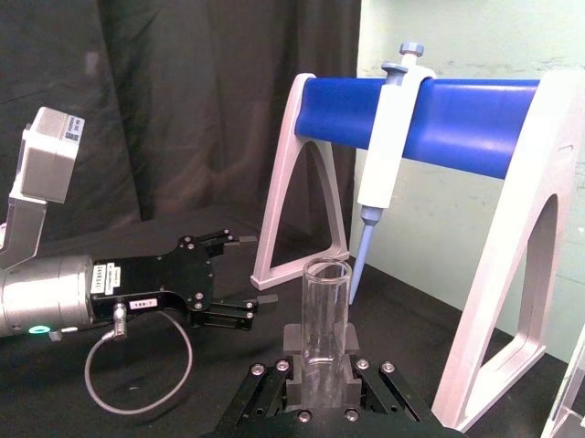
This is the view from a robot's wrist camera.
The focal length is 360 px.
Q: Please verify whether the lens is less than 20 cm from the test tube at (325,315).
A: yep
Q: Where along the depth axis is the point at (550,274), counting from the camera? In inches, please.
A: 12.1 in
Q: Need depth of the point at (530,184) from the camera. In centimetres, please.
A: 23.3 cm
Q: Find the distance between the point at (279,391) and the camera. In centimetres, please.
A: 12.7 cm
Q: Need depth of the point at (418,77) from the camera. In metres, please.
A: 0.293 m
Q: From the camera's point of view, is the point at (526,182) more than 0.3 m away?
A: nope
